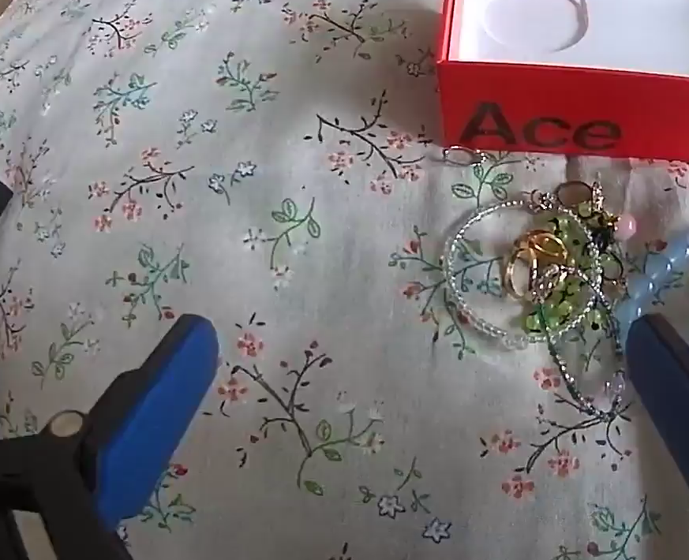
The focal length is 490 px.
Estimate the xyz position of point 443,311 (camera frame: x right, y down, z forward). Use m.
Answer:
(0.038, 0.013, 0.185)

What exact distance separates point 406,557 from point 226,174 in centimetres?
17.7

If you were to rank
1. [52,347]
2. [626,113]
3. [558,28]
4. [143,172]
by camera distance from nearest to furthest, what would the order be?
[626,113] < [558,28] < [52,347] < [143,172]

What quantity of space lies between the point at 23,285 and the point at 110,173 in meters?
0.079

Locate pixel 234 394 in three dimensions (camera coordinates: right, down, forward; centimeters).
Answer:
(-4.4, 4.6, 18.6)

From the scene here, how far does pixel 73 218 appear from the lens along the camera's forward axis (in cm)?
22.7

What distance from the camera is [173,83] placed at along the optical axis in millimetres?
251

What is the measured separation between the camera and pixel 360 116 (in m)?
0.218

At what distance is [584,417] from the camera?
0.523ft

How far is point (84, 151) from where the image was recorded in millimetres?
245

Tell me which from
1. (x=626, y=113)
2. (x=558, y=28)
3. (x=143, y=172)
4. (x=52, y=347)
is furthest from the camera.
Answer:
(x=143, y=172)

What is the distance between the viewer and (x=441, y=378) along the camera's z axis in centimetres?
17.5

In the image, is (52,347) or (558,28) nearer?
(558,28)

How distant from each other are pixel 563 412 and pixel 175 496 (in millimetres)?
150

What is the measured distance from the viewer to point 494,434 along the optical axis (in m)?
0.162

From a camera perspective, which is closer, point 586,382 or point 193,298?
point 586,382

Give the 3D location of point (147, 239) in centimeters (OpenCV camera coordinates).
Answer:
(-9.3, -1.5, 21.5)

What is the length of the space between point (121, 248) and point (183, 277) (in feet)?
0.129

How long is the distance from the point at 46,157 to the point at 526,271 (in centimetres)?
27.2

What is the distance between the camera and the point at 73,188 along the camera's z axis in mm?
234

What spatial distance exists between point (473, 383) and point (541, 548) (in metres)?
0.068

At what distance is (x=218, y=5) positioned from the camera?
0.270m

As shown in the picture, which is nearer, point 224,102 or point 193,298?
point 193,298
